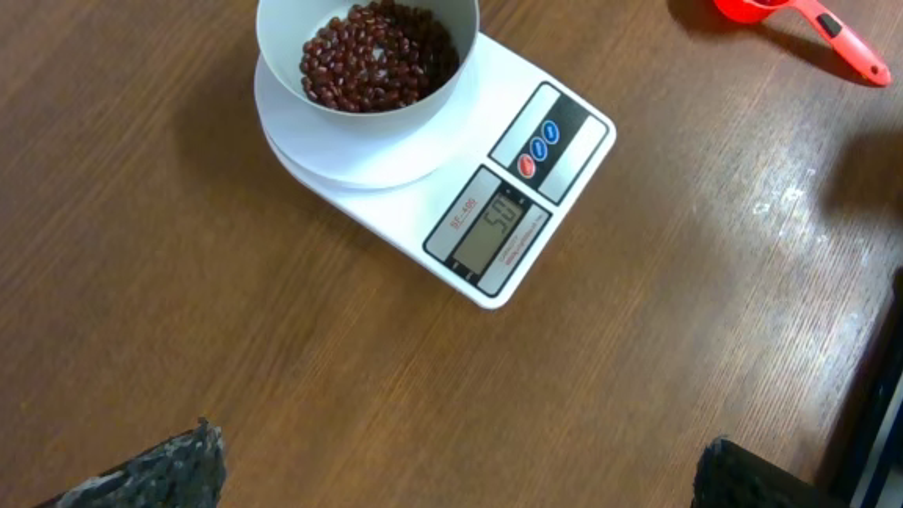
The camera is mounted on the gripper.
(1) does the gripper need to shift right to line up with the scale near 499,198
Yes or no?
Solution: yes
(2) How far forward must the end effector still travel before its fingertips draw even with the scoop near 853,50 in centimetres?
Solution: around 32.6cm
(3) Should the TCP slide left or right to align with the scoop near 853,50?
Solution: right
(4) How deep is the scale near 499,198 relative to the fingertips, in the gripper's pointing direction in centimetres?
Solution: around 24.3cm
(5) up or down in the picture so the gripper points at the scoop near 853,50
Solution: up
